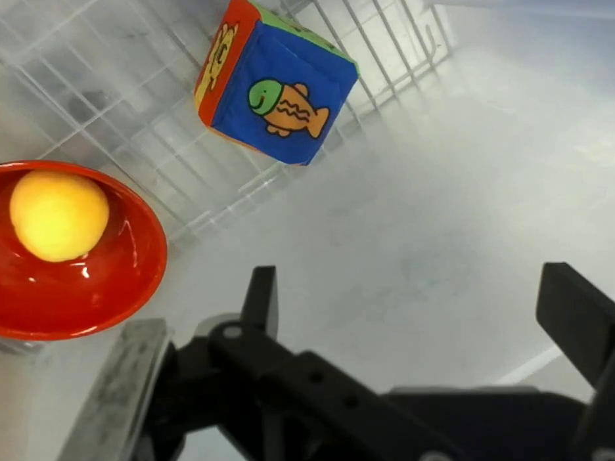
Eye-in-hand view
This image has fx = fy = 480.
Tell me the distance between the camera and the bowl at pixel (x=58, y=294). 39.3 centimeters
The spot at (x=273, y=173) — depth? 42.9 centimeters
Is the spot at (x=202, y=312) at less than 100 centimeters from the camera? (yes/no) yes
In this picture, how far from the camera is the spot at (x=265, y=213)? 44.7 centimeters
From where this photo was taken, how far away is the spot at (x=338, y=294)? 49.8 centimeters
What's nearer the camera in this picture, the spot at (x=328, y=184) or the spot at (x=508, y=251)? the spot at (x=328, y=184)
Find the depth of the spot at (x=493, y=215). 49.6 centimeters
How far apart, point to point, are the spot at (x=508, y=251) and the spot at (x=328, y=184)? 23.3 centimeters
